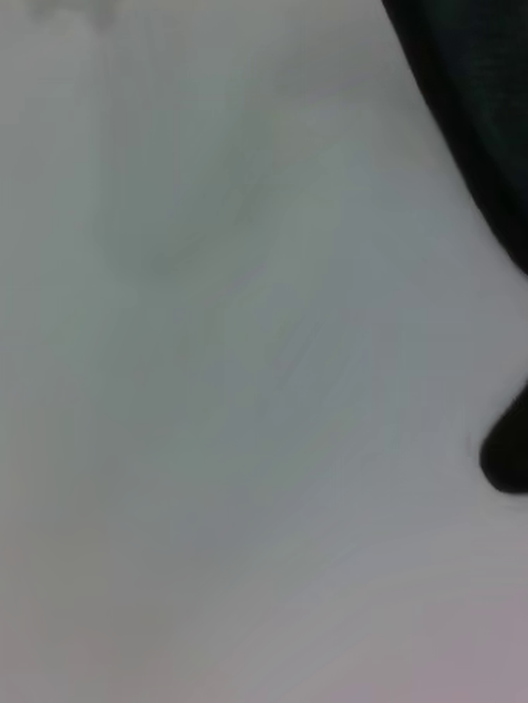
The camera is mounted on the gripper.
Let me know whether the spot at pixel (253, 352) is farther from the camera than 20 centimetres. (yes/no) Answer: yes
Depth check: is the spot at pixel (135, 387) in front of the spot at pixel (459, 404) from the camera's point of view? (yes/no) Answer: no
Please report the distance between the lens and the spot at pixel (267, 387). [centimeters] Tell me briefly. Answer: Close to 25.7 centimetres.
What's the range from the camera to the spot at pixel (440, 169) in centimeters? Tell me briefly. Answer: Estimated at 23.2 centimetres.
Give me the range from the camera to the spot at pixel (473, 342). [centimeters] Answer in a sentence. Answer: It's 22.8 centimetres away.
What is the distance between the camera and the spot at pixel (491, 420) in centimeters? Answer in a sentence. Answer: The camera is 22.5 centimetres from the spot at pixel (491, 420).
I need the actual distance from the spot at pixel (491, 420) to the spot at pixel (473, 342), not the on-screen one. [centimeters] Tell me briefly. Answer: Roughly 1.9 centimetres in a straight line.
